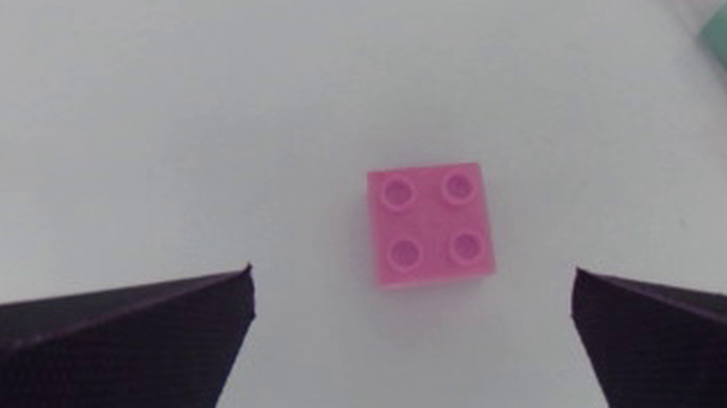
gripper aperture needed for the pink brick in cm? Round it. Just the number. 3
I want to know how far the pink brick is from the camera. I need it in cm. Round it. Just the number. 14
